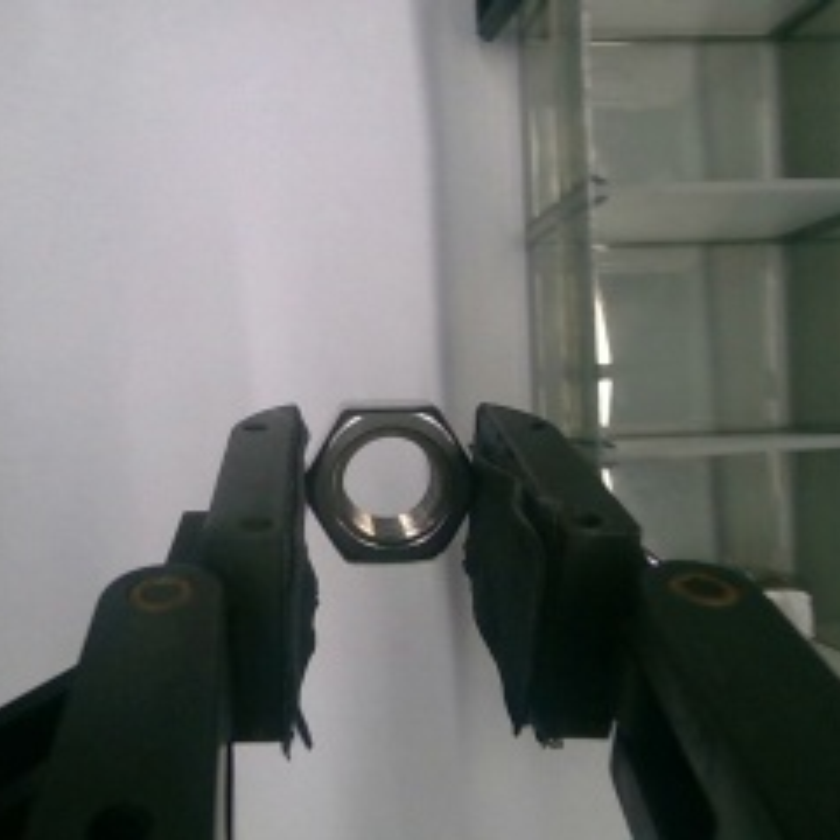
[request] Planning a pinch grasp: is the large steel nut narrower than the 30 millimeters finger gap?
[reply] Yes.
